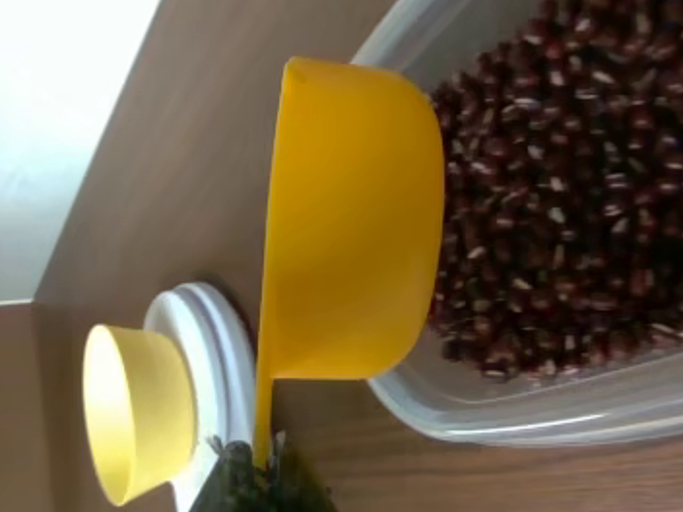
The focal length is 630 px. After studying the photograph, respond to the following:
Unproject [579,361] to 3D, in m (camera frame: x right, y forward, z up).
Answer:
(0.062, 0.175, -0.028)

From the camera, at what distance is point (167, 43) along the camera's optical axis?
0.525 m

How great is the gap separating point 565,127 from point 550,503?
13.6cm

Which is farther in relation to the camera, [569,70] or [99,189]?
[99,189]

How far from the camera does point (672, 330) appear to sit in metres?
0.159

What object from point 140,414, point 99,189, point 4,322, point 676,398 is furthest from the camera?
point 4,322

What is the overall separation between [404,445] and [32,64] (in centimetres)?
49.9

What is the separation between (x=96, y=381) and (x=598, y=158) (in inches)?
15.59

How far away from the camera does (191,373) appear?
1.314 ft

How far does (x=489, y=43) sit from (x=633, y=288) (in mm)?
77

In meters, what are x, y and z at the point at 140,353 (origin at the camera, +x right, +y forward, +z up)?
(-0.127, 0.388, -0.062)

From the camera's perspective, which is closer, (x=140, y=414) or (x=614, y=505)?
(x=614, y=505)

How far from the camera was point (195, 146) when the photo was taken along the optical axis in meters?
0.485

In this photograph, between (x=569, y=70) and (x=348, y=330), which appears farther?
(x=569, y=70)

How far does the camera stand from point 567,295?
0.176 metres

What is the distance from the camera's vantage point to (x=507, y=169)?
0.186m

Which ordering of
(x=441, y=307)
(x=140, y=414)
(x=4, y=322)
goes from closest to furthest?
(x=441, y=307), (x=140, y=414), (x=4, y=322)

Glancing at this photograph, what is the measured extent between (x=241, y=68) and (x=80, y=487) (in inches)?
28.30

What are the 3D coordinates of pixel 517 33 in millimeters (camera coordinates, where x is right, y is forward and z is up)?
(48, 180, 62)

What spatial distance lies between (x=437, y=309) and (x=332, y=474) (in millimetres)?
179

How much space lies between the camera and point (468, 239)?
0.195 m

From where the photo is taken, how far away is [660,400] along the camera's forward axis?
0.122 meters

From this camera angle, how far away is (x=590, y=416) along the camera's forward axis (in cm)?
13.3
